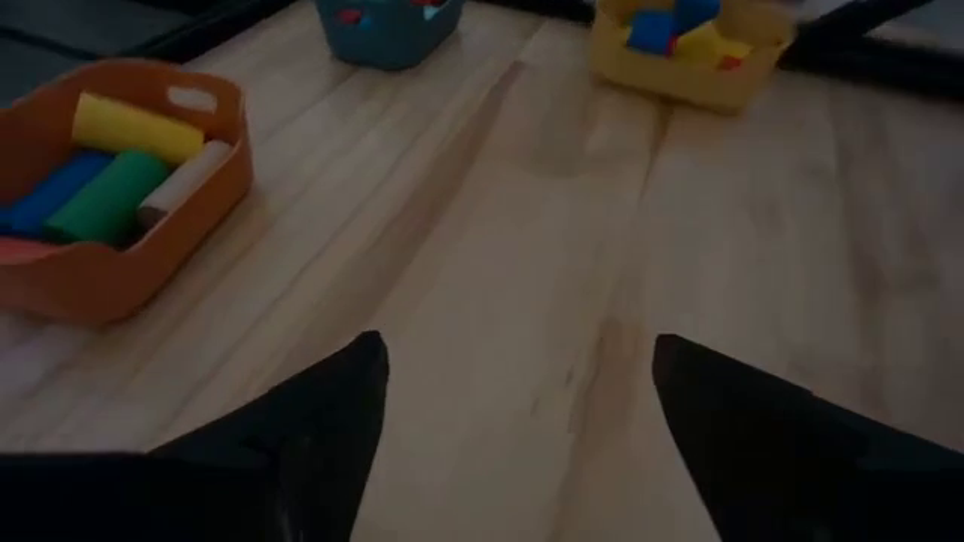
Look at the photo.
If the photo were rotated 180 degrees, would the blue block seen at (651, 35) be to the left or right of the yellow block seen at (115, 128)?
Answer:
left
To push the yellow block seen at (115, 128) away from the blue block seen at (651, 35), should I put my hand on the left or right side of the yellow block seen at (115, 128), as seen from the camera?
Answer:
right
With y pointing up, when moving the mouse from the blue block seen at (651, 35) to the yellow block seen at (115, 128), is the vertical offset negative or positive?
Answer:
negative
